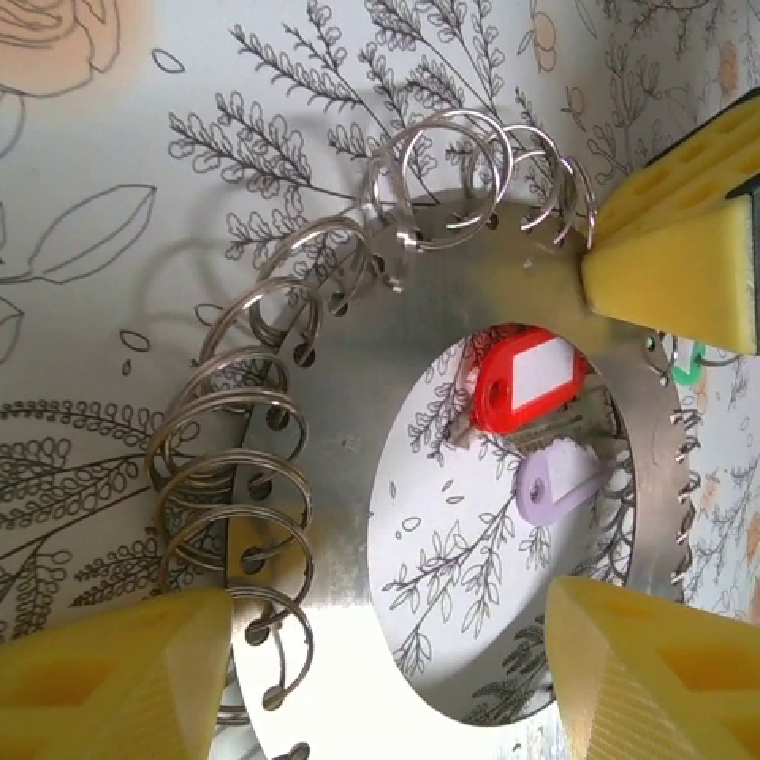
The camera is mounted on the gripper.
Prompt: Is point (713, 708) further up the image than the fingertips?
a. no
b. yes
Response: a.

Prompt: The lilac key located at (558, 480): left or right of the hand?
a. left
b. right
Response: b.

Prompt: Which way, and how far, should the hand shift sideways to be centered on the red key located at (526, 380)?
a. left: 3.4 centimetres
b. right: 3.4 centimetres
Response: b.

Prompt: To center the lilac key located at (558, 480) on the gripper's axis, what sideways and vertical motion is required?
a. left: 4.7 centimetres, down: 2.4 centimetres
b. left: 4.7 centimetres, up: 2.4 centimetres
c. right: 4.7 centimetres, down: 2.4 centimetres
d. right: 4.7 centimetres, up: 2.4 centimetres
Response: c.

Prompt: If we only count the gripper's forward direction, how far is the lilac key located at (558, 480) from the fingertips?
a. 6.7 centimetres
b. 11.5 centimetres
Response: a.

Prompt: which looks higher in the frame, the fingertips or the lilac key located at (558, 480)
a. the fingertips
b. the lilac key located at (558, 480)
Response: b.

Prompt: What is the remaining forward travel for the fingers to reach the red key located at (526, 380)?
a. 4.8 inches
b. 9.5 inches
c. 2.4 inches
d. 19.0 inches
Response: c.

